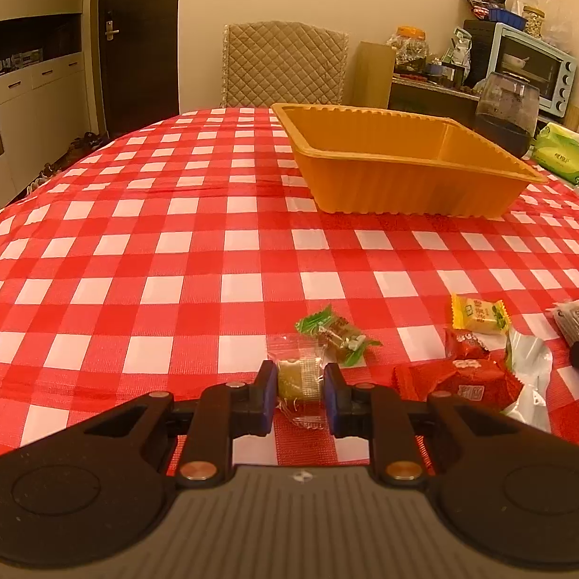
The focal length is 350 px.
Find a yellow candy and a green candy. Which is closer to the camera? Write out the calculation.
Yellow candy: at (478, 314), depth ≈ 21.8 cm
Green candy: at (335, 335), depth ≈ 19.2 cm
Comparison: 19.2 < 21.8
Closer: green candy
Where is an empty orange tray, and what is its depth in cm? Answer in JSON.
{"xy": [405, 194], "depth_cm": 30.5}
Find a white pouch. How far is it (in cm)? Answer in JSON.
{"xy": [530, 363], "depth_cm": 17.3}
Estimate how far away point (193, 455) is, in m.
0.064
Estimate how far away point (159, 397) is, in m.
0.090
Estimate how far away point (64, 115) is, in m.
2.045
